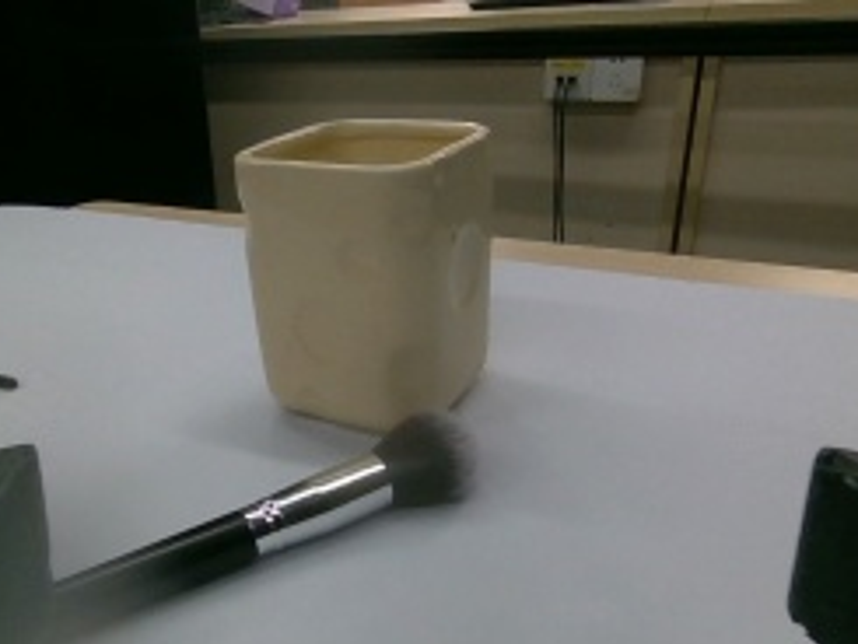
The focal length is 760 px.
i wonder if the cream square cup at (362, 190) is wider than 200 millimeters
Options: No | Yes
No
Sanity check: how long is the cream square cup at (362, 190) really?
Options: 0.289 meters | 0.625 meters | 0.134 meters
0.134 meters
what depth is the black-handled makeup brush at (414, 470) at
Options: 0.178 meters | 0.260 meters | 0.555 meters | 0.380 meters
0.260 meters
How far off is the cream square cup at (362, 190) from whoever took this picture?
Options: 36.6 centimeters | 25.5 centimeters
25.5 centimeters
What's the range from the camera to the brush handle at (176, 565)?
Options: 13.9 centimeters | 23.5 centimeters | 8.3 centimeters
23.5 centimeters
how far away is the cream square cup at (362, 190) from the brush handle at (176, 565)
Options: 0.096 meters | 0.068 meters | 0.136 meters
0.136 meters
